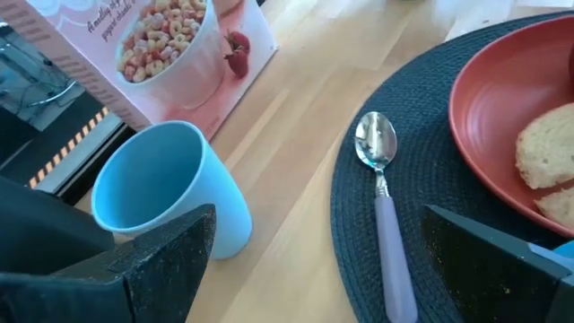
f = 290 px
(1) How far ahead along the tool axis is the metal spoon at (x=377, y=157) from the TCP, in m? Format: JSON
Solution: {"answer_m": 0.129}
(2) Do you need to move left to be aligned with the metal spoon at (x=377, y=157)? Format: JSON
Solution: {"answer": false}
